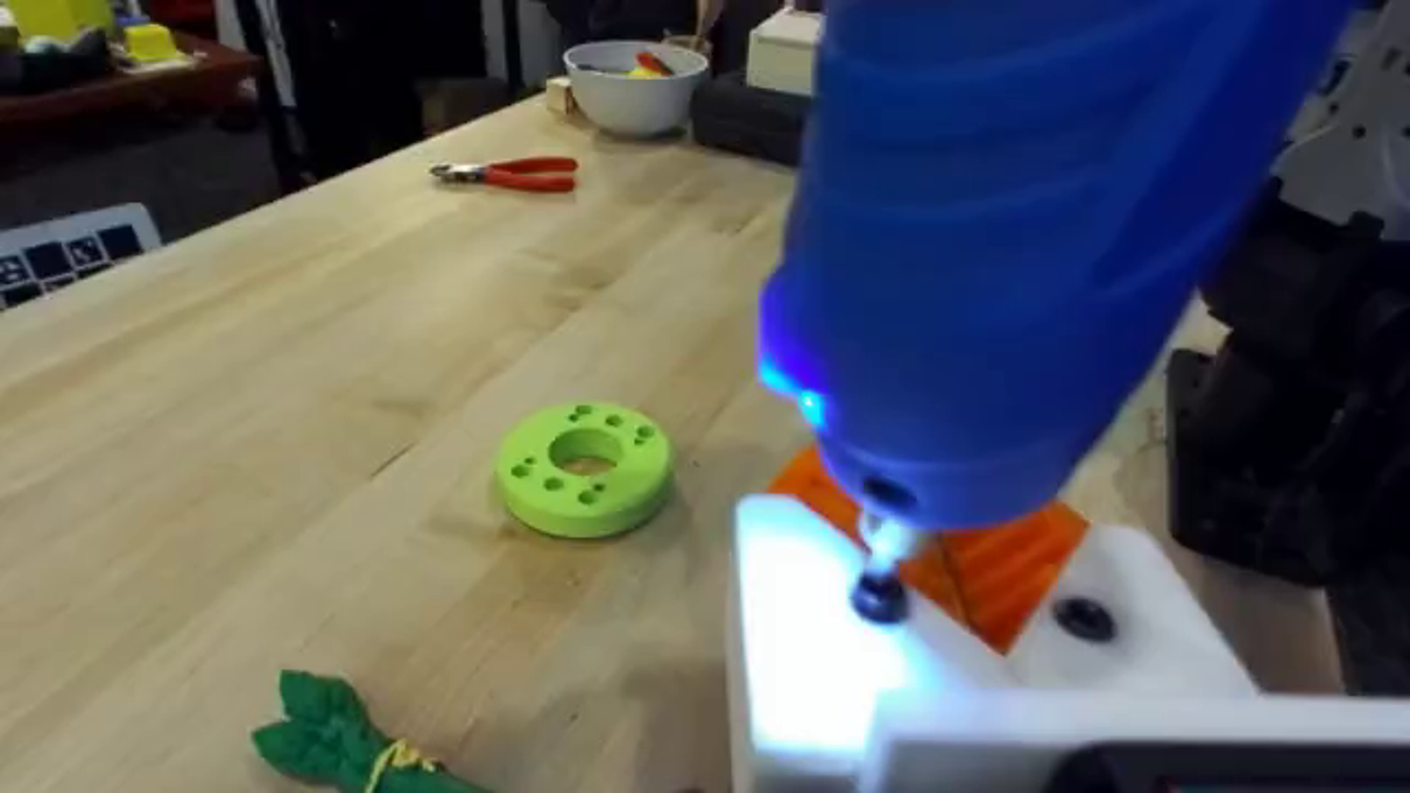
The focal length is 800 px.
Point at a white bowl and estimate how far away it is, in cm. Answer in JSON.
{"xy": [635, 84], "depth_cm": 79.9}
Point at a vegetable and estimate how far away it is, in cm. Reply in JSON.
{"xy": [353, 739], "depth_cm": 28.3}
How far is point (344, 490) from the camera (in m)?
0.407
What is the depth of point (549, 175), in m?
0.755
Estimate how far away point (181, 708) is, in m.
0.307
